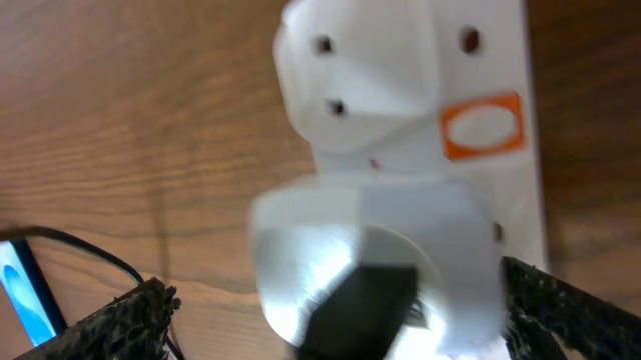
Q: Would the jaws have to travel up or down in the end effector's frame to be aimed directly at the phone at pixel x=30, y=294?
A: Down
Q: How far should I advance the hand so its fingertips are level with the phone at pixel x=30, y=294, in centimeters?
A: Roughly 15.3cm
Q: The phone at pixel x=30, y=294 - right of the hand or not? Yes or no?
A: No
